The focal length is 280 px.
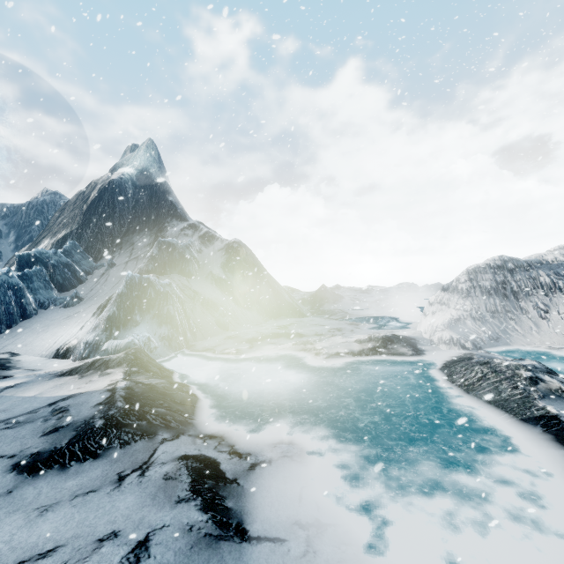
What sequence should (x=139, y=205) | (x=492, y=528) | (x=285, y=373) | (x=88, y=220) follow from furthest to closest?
(x=139, y=205) → (x=88, y=220) → (x=285, y=373) → (x=492, y=528)

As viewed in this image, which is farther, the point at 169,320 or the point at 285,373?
the point at 169,320

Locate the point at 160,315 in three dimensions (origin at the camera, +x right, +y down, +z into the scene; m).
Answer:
(-9.39, 2.63, 21.84)

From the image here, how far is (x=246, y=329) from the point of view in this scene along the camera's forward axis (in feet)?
83.9

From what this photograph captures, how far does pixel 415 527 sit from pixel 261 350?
46.1ft

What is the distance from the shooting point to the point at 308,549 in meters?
4.32

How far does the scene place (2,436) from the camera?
7707 millimetres

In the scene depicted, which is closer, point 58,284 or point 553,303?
point 553,303

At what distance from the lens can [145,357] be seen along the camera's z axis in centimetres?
1502

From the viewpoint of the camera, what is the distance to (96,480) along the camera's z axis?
20.0 feet

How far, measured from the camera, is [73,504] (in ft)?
17.5

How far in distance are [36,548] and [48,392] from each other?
9214mm

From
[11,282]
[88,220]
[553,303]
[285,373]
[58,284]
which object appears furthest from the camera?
[88,220]

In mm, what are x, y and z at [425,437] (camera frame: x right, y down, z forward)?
(3842, 4173, 7566)

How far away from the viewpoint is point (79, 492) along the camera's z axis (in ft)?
18.8

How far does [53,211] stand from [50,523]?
8145cm

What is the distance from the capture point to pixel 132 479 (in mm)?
5828

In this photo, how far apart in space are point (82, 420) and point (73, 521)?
3.63m

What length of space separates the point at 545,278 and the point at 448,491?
61.9 feet

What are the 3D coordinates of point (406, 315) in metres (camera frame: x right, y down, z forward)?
(13.27, 3.52, 30.02)

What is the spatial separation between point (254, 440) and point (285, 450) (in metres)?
1.10

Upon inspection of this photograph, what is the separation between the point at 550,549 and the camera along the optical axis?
167 inches

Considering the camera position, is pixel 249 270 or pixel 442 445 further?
pixel 249 270
